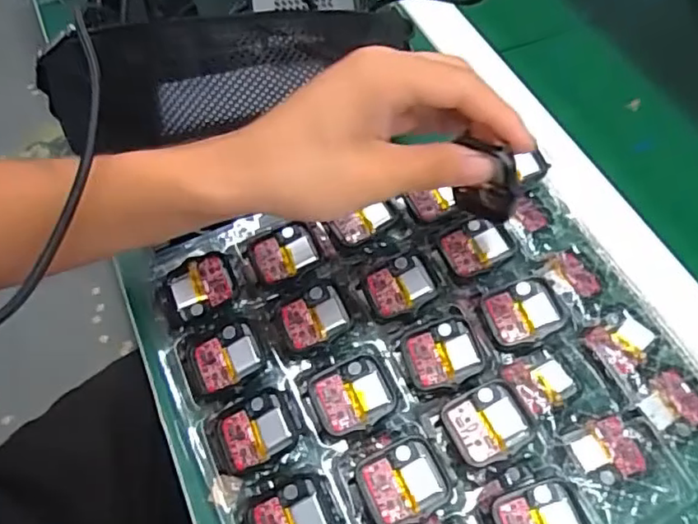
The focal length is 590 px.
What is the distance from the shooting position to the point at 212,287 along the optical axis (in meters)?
0.358

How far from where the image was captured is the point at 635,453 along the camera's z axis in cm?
32.3

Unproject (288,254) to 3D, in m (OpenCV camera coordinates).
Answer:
(-0.038, -0.005, 0.368)

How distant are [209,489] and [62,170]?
0.190 metres

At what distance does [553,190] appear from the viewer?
0.416m

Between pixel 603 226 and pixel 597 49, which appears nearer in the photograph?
pixel 603 226

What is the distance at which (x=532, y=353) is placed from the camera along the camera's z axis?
345mm

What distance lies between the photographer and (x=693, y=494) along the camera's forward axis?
1.018 ft

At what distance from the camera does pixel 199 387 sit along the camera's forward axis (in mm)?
334

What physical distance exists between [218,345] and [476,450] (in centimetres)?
15.3

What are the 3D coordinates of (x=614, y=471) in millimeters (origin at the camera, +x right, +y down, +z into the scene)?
(140, 111, 319)

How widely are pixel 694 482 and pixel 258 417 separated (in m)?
0.231

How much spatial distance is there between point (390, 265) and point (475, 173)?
0.093 m

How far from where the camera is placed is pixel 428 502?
298 millimetres

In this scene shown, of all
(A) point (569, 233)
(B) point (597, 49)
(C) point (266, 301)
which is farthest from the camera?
(B) point (597, 49)

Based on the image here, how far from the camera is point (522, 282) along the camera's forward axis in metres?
0.359

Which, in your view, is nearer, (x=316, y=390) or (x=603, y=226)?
(x=316, y=390)

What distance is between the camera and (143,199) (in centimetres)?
29.1

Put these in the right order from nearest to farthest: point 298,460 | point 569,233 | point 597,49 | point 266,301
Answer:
1. point 298,460
2. point 266,301
3. point 569,233
4. point 597,49

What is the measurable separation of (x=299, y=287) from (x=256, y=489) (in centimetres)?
11.7

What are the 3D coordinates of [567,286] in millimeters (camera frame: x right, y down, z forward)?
(135, 15, 372)

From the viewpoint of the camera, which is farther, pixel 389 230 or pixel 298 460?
pixel 389 230

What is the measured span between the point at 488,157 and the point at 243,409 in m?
0.185
